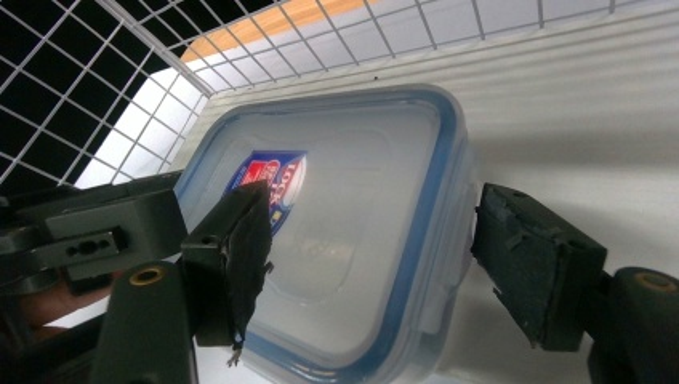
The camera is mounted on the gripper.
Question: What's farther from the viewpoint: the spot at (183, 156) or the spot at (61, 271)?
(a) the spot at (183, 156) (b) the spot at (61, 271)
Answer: (a)

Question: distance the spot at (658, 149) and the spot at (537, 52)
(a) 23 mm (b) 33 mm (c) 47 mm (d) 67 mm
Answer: (d)

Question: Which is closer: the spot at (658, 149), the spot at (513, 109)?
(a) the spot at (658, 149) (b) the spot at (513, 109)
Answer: (a)

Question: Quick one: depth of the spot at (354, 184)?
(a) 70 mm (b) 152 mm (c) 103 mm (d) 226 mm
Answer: (c)

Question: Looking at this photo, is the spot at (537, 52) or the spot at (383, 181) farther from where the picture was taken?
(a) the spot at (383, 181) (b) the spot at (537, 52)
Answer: (b)

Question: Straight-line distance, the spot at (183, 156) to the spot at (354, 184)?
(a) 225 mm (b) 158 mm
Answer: (a)

